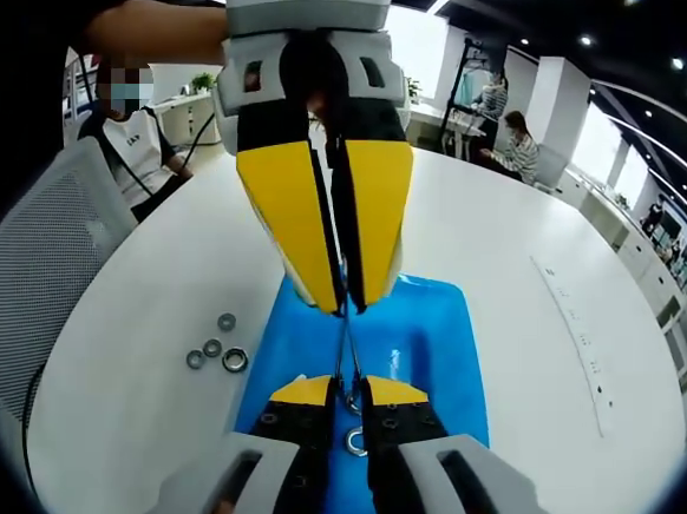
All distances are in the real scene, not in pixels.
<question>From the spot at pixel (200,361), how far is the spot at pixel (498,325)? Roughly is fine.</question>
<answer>27 centimetres</answer>
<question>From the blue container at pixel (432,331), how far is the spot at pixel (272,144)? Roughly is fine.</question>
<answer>17 centimetres</answer>
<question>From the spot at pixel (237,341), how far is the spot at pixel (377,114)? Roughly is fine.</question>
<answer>17 centimetres</answer>
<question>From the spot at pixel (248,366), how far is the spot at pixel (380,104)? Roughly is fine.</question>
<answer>17 centimetres</answer>
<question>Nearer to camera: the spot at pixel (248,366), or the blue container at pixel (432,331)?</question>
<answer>the spot at pixel (248,366)</answer>
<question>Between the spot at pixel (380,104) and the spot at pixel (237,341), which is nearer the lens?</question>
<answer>the spot at pixel (380,104)</answer>
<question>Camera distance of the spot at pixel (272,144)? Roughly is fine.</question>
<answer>6 centimetres</answer>
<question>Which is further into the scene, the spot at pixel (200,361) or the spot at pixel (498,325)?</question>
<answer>the spot at pixel (498,325)</answer>
